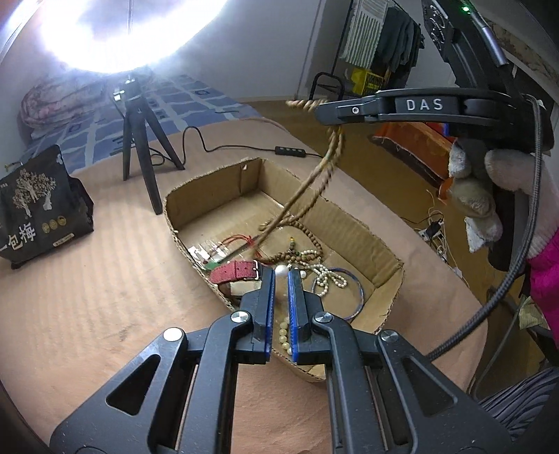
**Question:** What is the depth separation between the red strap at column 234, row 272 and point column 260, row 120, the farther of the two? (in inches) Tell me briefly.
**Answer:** It's 15.5 inches farther away.

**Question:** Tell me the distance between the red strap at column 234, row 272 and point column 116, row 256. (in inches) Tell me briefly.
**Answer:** 7.1 inches or so.

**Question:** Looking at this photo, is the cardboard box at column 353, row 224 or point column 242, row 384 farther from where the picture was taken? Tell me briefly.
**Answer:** The cardboard box at column 353, row 224, I'd say.

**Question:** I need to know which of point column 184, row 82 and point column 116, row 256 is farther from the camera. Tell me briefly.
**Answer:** Point column 184, row 82, it's more distant.

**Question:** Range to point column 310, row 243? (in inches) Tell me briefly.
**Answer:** I'd say 11.4 inches.

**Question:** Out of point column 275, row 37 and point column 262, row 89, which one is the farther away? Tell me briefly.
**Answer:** The farther one is point column 262, row 89.

